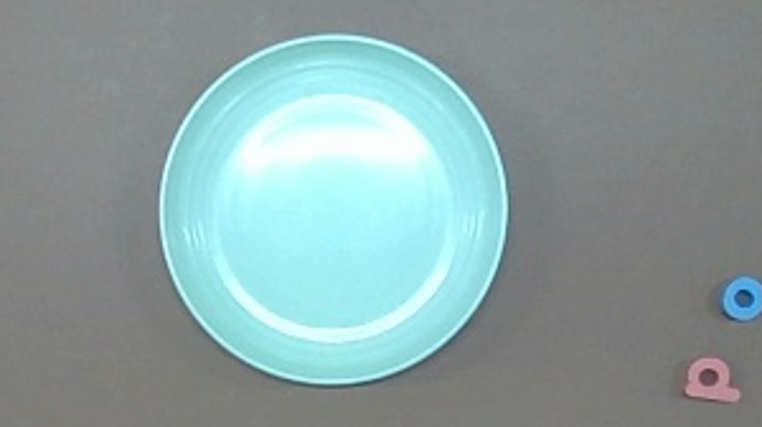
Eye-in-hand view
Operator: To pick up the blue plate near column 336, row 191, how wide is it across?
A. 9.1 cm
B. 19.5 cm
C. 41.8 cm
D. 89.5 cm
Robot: B
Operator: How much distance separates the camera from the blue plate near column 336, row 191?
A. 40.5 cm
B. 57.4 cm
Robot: B
